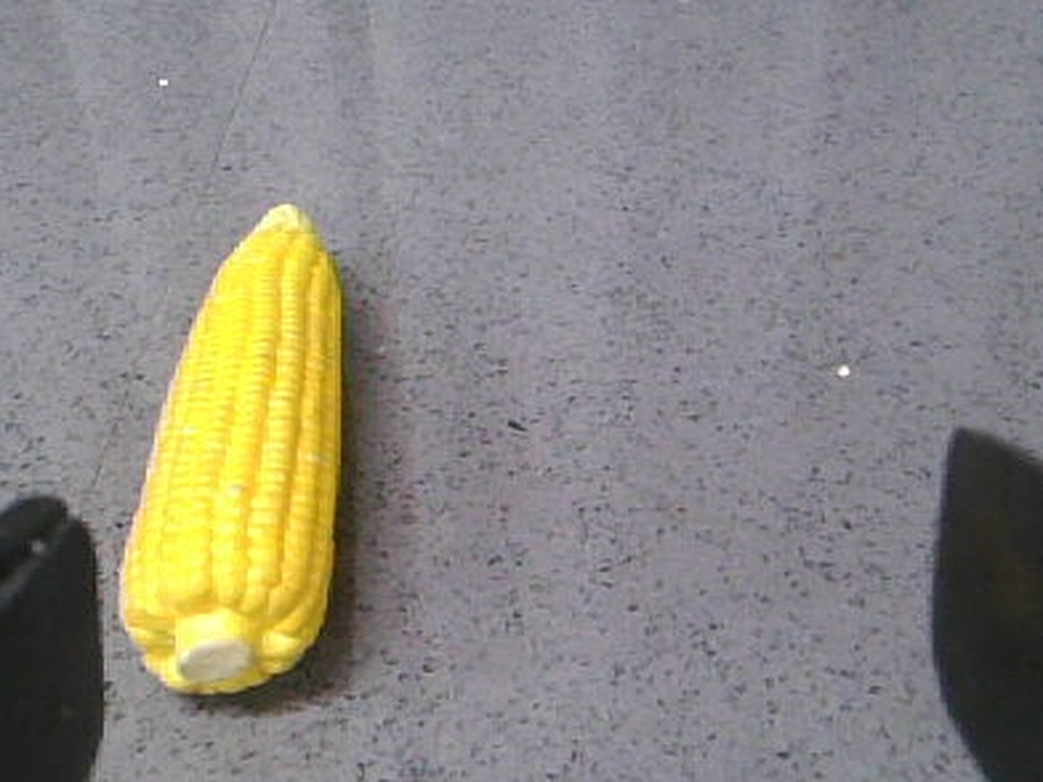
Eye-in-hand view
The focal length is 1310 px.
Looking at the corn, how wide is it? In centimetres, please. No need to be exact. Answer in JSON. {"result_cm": 5}
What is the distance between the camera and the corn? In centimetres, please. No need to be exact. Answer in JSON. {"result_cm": 30}
